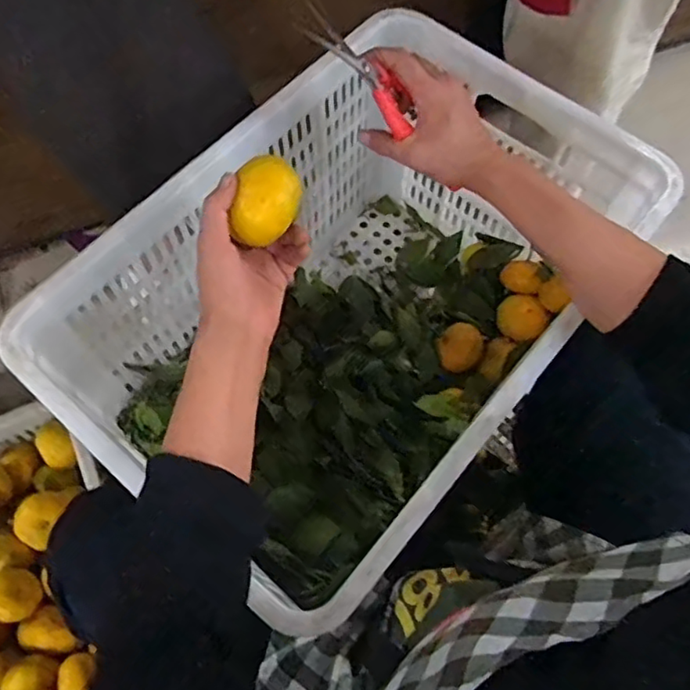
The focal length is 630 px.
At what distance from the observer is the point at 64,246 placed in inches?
44.77

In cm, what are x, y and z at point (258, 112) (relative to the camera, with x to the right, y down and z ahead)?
(-8.1, -21.8, 58.8)

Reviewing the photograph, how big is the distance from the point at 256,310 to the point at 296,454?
0.262 m

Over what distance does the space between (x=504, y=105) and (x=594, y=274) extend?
0.779 feet

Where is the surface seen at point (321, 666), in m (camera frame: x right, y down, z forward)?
(-0.020, 0.274, 0.535)

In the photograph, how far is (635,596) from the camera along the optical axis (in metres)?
0.311

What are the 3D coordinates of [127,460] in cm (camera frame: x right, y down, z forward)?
(-15.6, 8.3, 44.9)

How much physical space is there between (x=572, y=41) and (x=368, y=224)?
0.341m

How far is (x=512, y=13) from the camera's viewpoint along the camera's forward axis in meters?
0.844

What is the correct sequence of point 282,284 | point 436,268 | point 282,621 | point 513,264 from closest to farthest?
point 282,621 → point 282,284 → point 513,264 → point 436,268

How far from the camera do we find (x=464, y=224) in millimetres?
801

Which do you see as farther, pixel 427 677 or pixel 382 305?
pixel 382 305

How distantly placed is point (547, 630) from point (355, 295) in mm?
536

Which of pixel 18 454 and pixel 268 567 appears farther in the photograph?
pixel 18 454

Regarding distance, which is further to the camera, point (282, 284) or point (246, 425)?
point (282, 284)

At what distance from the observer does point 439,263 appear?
0.823m

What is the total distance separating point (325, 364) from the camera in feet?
2.348

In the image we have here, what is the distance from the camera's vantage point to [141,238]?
0.544m

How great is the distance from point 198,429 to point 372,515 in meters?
0.308

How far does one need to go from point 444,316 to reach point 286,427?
24.0 centimetres

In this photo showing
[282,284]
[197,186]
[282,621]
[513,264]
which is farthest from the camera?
[513,264]

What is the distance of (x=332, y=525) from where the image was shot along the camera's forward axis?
2.083 ft

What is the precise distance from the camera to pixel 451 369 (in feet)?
2.414
